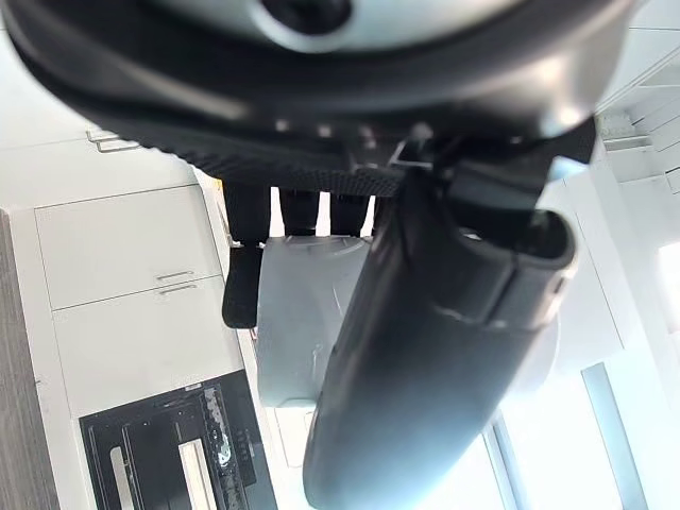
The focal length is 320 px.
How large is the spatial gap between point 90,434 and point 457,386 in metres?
1.780

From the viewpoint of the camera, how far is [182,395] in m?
1.392

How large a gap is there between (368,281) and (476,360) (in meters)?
0.024

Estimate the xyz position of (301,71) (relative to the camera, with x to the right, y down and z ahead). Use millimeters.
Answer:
(-7, -26, 43)

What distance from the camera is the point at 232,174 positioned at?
0.077 metres

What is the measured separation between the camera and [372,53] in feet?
0.138

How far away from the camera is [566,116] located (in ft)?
0.160

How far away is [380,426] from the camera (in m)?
0.067

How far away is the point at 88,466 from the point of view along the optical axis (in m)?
1.294

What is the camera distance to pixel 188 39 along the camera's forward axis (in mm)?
39

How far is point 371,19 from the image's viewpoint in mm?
39

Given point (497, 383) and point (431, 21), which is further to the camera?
point (497, 383)

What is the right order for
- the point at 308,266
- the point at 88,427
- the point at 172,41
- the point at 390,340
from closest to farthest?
the point at 172,41, the point at 390,340, the point at 308,266, the point at 88,427

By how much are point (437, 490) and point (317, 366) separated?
5.1 cm

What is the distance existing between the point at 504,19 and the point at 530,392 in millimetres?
115

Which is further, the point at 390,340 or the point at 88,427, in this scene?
the point at 88,427

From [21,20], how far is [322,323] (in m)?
0.095

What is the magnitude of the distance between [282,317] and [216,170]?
5.6cm

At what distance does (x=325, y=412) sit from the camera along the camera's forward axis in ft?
0.237

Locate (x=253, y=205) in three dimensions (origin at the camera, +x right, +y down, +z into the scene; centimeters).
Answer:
(-3.7, -2.3, 11.9)

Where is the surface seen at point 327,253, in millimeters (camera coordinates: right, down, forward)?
(-10, -5, 120)

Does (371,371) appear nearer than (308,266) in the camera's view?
Yes

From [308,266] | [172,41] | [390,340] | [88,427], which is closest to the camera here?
[172,41]
